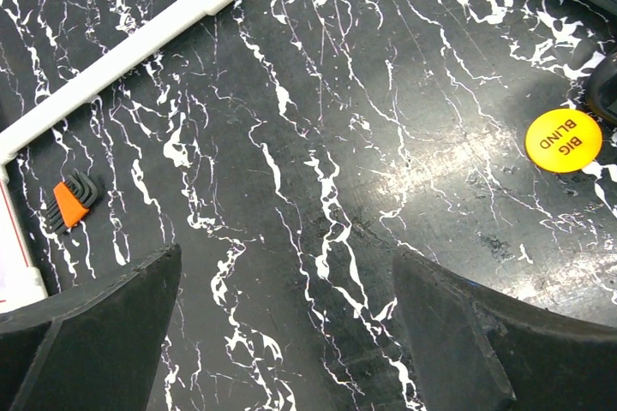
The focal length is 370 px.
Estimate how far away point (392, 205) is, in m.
0.316
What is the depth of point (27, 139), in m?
0.436
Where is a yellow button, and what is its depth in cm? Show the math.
Pixel: (563, 141)
Endpoints: (563, 109), (563, 172)
Apparent span = 172 − 109 = 63 px
Actual span ≈ 4.9 cm
Distance = focal length × actual span / apparent span = 370 × 4.9 / 63 = 28.8 cm
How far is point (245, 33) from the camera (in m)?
0.370
